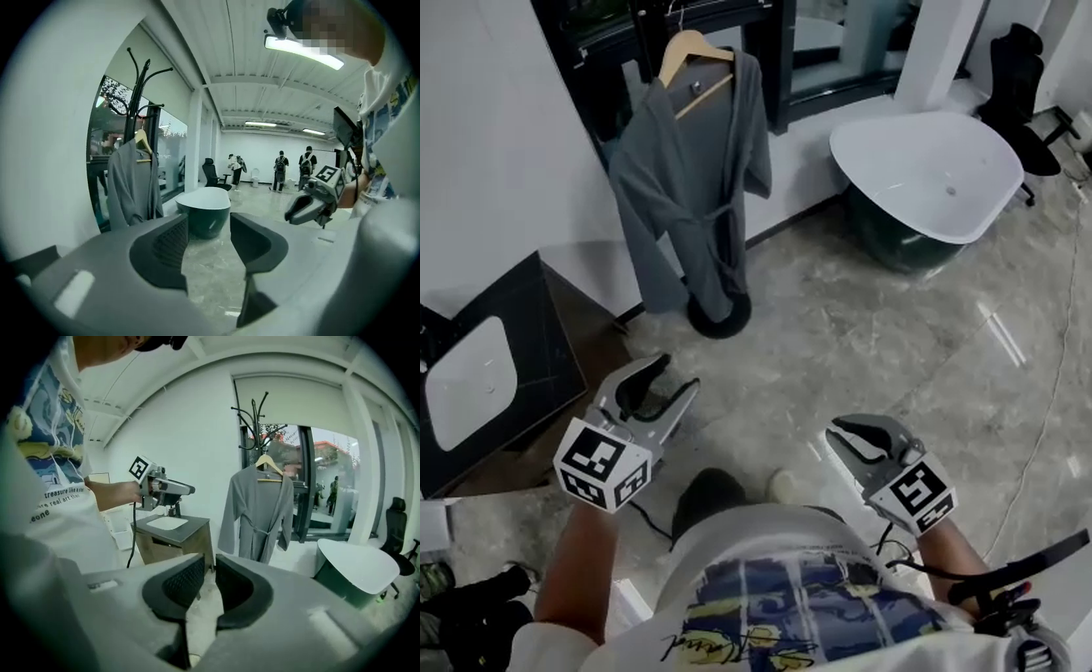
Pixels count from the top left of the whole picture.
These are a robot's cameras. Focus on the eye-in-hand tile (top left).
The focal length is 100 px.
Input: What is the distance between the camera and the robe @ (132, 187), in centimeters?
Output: It's about 31.9 centimeters away.
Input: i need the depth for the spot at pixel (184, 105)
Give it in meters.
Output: Around 1.567 meters.
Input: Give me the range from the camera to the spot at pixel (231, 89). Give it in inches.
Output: Estimated at 80.3 inches.
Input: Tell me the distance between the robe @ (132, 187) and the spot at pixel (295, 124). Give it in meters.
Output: I'd say 5.206 meters.
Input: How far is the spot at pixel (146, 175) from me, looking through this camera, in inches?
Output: Around 19.7 inches.
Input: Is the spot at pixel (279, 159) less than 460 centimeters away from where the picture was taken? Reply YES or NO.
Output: YES
